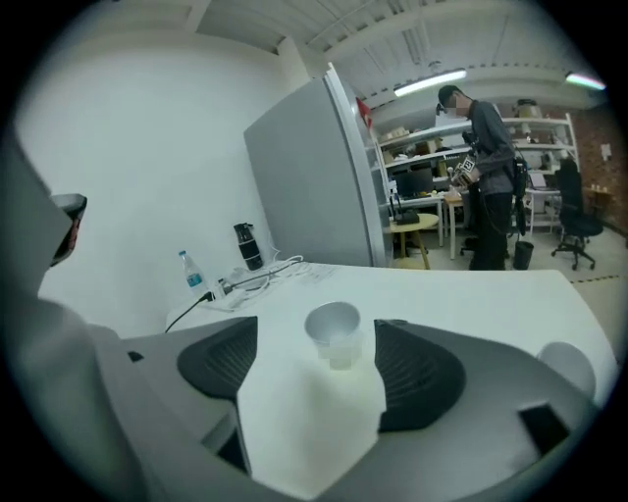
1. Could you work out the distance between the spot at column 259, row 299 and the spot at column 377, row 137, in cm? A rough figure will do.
327 cm.
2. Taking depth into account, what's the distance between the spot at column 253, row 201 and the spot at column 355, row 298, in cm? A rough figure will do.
77 cm.
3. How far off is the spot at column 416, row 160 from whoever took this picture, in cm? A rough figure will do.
216 cm.
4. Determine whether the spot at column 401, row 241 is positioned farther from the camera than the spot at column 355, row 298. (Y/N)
Y.
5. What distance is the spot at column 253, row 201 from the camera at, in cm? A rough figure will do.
82 cm.
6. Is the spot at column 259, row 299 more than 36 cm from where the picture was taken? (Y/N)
Y.
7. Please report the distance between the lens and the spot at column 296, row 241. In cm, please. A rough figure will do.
72 cm.
